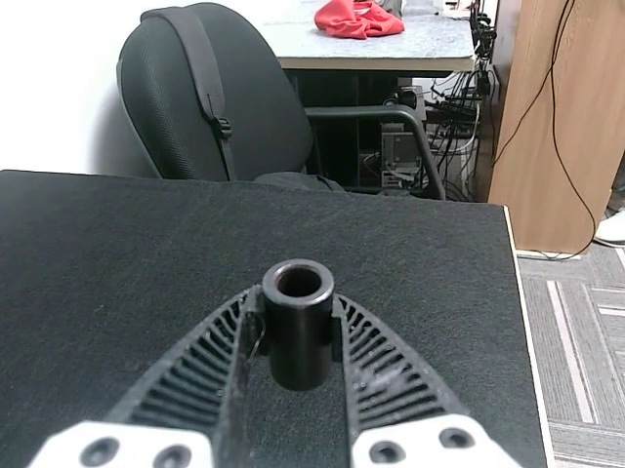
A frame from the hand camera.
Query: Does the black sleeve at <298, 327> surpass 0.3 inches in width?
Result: yes
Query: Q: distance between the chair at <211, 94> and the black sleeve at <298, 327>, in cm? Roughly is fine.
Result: 72 centimeters
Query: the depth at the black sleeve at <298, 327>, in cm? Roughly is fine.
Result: 12 centimeters
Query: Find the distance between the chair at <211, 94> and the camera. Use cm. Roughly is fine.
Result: 77 centimeters
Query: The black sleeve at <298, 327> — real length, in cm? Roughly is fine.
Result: 4 centimeters
